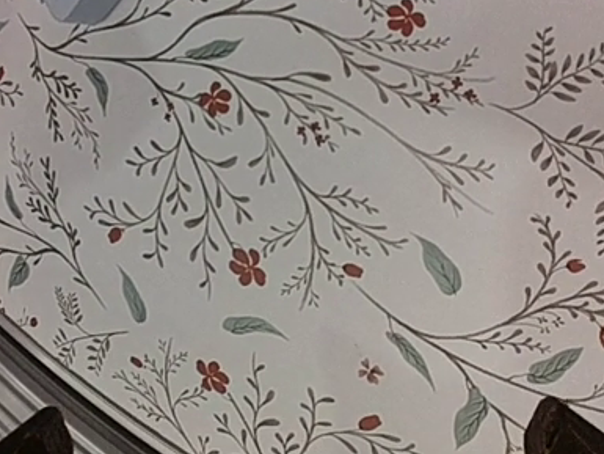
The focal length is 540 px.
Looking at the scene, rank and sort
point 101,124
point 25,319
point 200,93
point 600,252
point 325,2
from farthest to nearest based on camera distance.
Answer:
point 25,319 > point 101,124 > point 200,93 > point 325,2 > point 600,252

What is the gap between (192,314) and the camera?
252mm

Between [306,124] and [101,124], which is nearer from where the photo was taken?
[306,124]

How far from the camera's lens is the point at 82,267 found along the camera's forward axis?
0.914 ft

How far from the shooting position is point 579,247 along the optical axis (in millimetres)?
177

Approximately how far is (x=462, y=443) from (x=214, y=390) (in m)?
0.120

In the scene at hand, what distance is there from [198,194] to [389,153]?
0.292ft

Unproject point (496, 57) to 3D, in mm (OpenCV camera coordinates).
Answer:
(70, -59, 175)

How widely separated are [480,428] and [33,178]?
266 mm

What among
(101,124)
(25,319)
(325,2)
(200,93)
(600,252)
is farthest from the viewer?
(25,319)

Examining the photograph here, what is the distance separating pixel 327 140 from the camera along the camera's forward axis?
0.208 m

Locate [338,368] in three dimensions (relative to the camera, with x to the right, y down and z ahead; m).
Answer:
(0.015, 0.061, 0.226)

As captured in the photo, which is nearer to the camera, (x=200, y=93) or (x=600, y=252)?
(x=600, y=252)

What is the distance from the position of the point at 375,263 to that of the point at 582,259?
0.262 ft

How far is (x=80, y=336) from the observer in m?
0.291

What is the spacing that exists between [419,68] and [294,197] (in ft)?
0.236

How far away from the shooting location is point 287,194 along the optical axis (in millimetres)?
219

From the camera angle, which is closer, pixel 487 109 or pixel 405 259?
pixel 487 109

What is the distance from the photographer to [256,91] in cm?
21.6

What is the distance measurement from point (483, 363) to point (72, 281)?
0.218 metres

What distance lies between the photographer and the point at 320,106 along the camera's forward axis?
8.10 inches

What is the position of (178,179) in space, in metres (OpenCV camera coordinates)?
(-0.057, -0.021, 0.240)

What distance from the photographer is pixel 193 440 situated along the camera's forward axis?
0.270m
